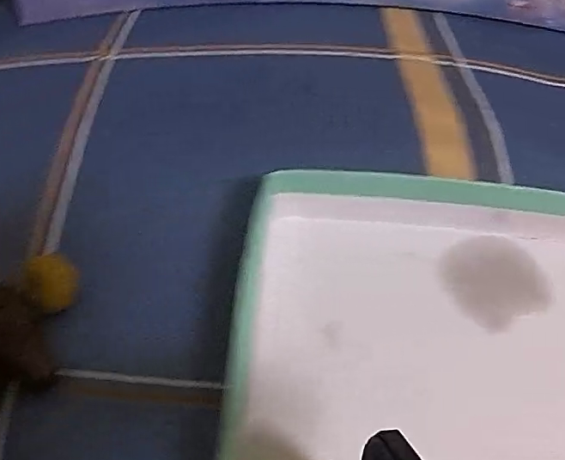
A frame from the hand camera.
closer to camera (the surface at (67,60) vs the surface at (105,268)):
the surface at (105,268)
the white tray at (493,209) distance from viewpoint:
24.3 centimetres
lens-to-surface at (138,2) distance:
37.9 centimetres
Euclidean distance the surface at (18,232) to the white tray at (493,209):
24.0 centimetres
the surface at (284,348) to the surface at (105,268) straight line:
9.3 centimetres
viewer distance to the surface at (18,232):
25.1 centimetres
the surface at (284,348)/the surface at (28,236) closer to camera:
the surface at (284,348)
measured depth of the surface at (447,145):
28.0 centimetres
